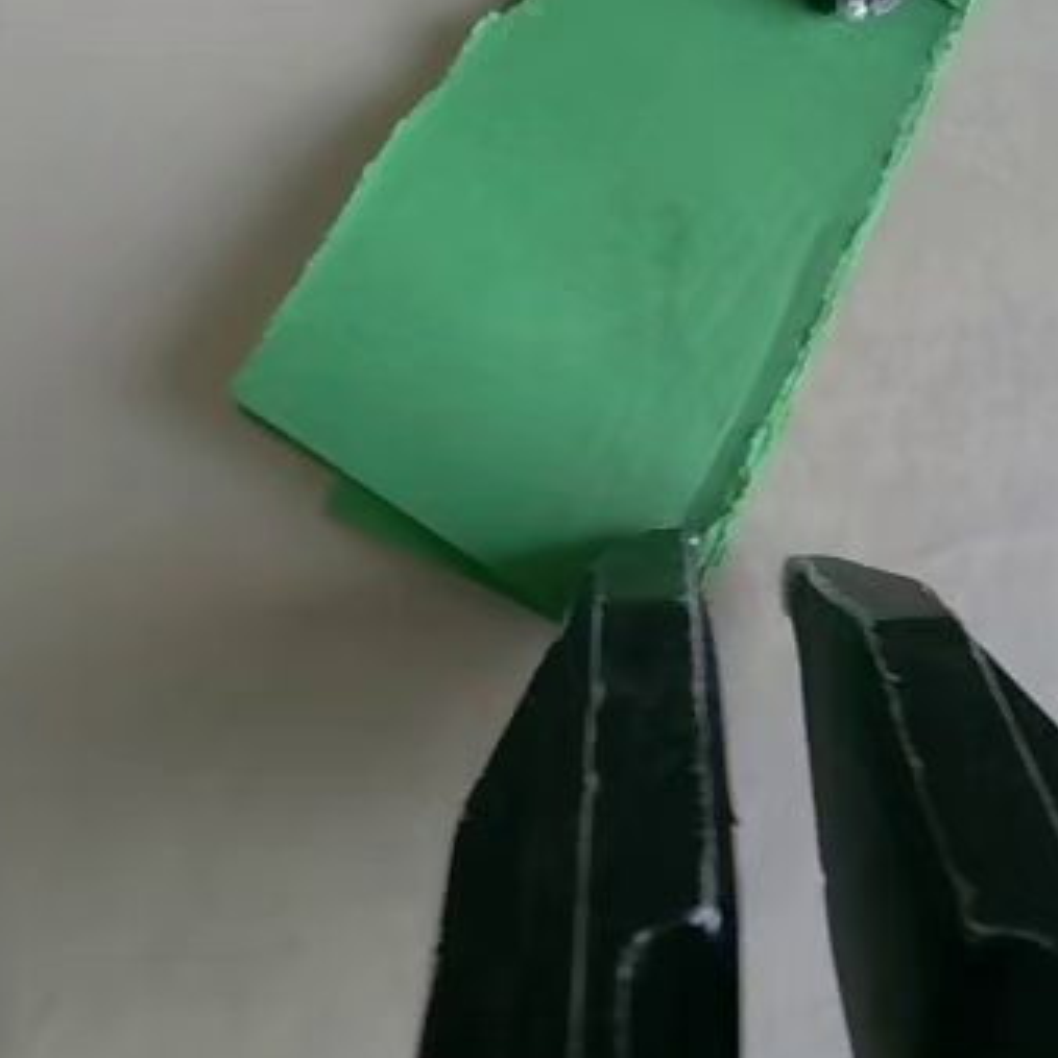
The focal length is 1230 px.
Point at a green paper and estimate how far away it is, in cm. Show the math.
Position in the image: (543, 345)
Edges: (503, 13), (880, 196)
Size in pixels = √((880 - 503)² + (196 - 13)²) = 419 px
True size ≈ 3.9 cm
Depth = focal length × true size / size in pixels = 1230 × 3.9 / 419 = 11.4 cm
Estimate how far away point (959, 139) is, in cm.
12.2
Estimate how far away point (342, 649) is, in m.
0.101
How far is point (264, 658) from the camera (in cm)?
9.9
